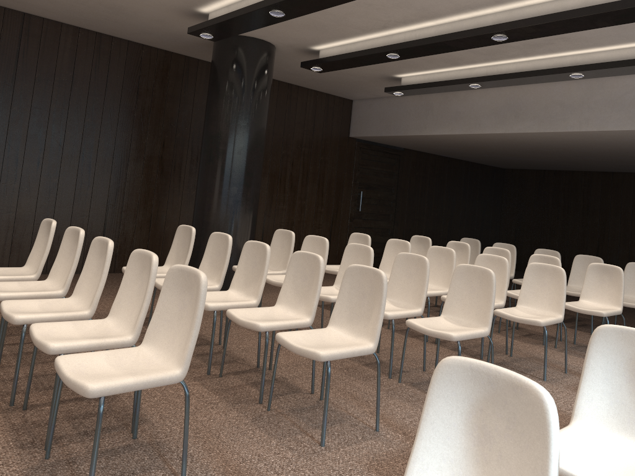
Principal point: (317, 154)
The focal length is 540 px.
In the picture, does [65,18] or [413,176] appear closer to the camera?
[65,18]

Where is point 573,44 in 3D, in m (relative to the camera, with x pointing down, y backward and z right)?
(-1.15, -5.70, 2.69)

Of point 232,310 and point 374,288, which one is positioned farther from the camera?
point 232,310

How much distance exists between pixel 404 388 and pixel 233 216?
320 centimetres

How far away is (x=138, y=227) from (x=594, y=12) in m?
6.06

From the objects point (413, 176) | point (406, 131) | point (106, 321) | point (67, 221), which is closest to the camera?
point (106, 321)

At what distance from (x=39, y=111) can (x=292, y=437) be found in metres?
5.40

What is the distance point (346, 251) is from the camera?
17.0 feet

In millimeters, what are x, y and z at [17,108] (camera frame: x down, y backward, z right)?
(-545, -6529, -3609)

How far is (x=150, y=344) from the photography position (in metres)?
2.68

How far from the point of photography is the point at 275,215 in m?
9.04

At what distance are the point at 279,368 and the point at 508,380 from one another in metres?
2.92

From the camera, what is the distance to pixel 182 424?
2946mm

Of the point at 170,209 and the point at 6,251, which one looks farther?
the point at 170,209

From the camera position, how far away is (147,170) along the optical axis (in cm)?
760

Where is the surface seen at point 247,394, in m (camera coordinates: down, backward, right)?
(1.54, -3.48, -0.45)

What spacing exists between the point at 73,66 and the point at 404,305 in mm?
5123

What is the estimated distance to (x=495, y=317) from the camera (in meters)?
4.81

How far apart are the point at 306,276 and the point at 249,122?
3080mm

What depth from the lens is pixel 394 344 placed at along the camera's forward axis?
5067mm

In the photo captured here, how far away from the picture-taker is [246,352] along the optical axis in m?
4.37

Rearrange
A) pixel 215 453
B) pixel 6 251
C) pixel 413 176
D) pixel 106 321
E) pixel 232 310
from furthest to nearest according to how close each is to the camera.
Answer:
pixel 413 176, pixel 6 251, pixel 232 310, pixel 106 321, pixel 215 453

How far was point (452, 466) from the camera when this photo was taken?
1.49 meters
